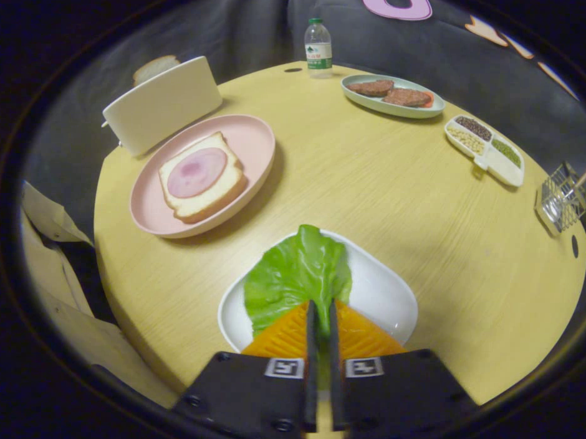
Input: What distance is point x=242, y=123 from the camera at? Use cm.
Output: 26.3
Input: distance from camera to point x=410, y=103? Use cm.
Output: 26.9
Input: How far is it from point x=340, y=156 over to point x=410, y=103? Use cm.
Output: 21.2
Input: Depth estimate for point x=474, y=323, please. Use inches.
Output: 4.6
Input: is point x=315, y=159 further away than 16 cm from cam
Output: Yep.
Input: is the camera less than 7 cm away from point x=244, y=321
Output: Nope.
